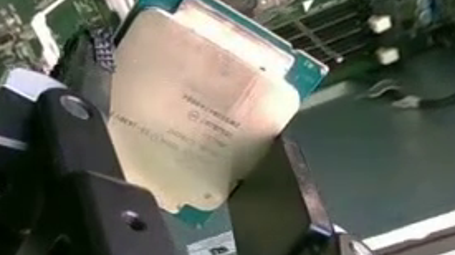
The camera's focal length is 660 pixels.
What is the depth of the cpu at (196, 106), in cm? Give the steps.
Real size ≈ 4.2 cm
Edges: (115, 54), (264, 149)
Size in the image = √((264 - 115)² + (149 - 54)²) = 177 px
Depth = focal length × real size / size in the image = 660 × 4.2 / 177 = 15.7 cm
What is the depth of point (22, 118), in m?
0.116
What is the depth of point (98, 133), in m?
0.112
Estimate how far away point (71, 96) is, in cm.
12.0
